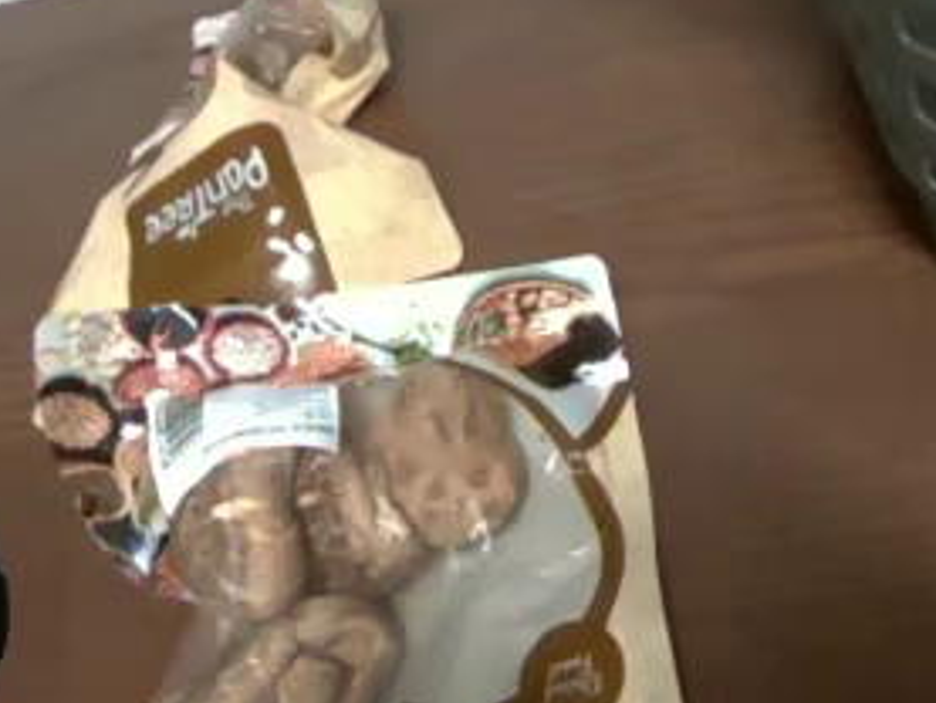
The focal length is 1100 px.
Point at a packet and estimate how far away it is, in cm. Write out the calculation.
Position in the image: (383, 491)
Edge pixels: (127, 570), (648, 522)
Span in pixels = √((648 - 127)² + (570 - 522)²) = 523 px
Physical span ≈ 12.7 cm
Distance from the camera = focal length × physical span / span in pixels = 1100 × 12.7 / 523 = 26.7 cm
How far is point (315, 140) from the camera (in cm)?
37.3
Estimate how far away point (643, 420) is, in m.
0.303
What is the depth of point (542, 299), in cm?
31.3
